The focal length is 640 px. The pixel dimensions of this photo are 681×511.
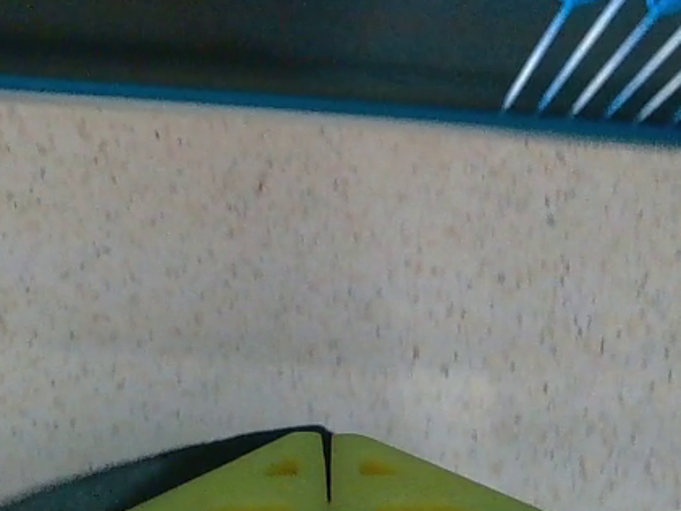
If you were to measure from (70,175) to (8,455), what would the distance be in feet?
0.412

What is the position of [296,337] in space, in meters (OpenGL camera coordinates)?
(-0.020, -0.036, -0.282)

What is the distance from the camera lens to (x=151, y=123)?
1.002 ft

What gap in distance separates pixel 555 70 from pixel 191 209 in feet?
0.606

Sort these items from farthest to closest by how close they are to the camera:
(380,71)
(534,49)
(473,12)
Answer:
(380,71)
(534,49)
(473,12)

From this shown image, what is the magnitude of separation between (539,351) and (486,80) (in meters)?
0.133

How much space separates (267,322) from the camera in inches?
11.14

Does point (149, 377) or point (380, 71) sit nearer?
point (149, 377)

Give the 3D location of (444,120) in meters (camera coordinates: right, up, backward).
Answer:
(0.053, 0.069, -0.322)

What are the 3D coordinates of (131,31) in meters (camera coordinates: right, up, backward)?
(-0.097, 0.104, -0.286)

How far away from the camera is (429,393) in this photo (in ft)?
0.922

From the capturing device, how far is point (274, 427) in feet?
0.888

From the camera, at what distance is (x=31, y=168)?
29.3 centimetres

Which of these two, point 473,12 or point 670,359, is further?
point 670,359

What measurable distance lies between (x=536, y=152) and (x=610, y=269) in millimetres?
67

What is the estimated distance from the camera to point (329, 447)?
0.086m

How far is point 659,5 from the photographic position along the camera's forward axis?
0.256m

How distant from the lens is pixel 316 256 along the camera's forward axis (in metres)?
0.294

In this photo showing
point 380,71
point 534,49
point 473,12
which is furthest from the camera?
point 380,71

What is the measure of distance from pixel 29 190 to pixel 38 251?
0.102 ft

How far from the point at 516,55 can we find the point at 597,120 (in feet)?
0.237

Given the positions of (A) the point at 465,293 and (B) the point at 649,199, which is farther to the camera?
(B) the point at 649,199

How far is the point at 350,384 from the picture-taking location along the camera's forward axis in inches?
10.98
